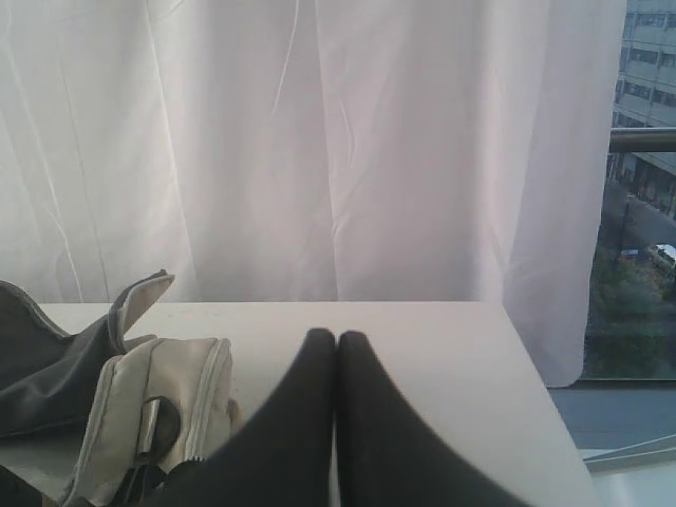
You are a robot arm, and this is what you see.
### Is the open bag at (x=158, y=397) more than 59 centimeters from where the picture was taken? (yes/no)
No

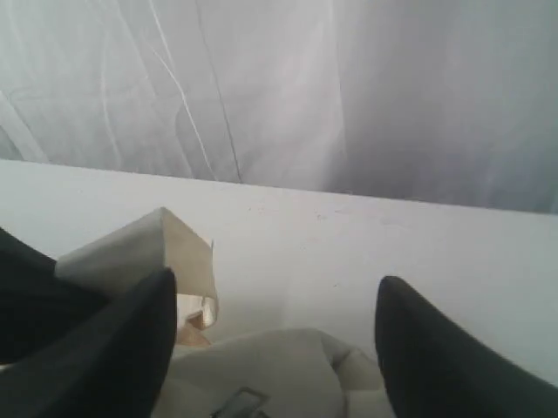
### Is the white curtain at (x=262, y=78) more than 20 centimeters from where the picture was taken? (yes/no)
Yes

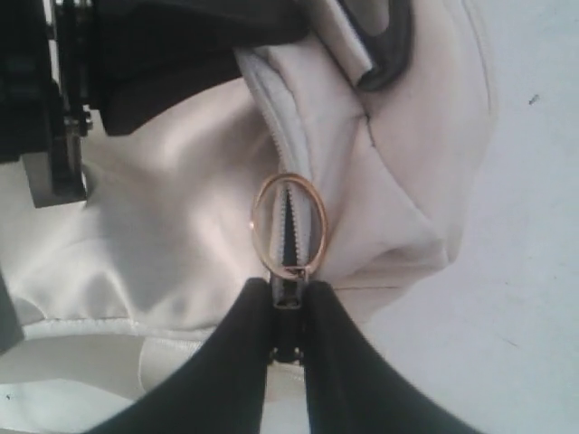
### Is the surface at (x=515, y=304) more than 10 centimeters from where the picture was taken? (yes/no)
Yes

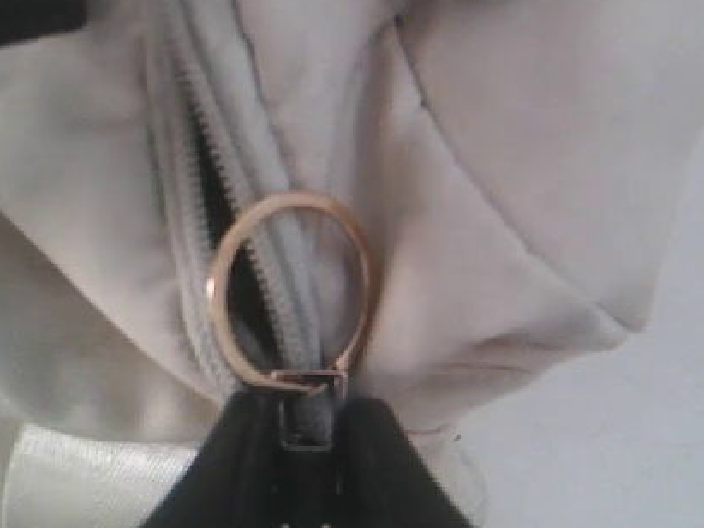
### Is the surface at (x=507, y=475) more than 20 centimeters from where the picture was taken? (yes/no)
Yes

